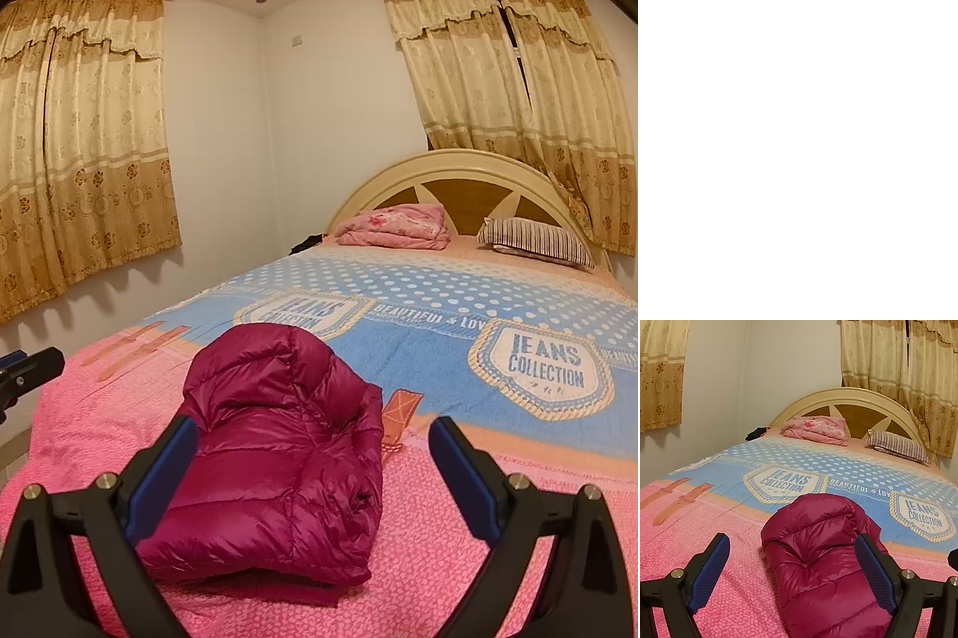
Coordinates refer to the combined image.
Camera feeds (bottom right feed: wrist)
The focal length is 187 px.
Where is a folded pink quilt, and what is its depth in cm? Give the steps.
Position in the image: (817, 429)
Edge pixels: (783, 423), (846, 432)
Apparent size = √((846 − 783)² + (432 − 423)²) = 64 px
True size ≈ 54.7 cm
Distance = focal length × true size / apparent size = 187 × 54.7 / 64 = 159.8 cm
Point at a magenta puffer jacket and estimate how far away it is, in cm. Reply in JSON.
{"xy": [820, 566], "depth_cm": 25.9}
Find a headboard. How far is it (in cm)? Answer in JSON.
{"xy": [849, 403], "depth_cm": 167.1}
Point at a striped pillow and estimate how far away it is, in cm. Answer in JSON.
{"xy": [898, 446], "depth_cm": 138.9}
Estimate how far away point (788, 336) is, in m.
1.61
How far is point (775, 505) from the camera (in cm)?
56.3
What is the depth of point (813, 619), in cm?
17.6
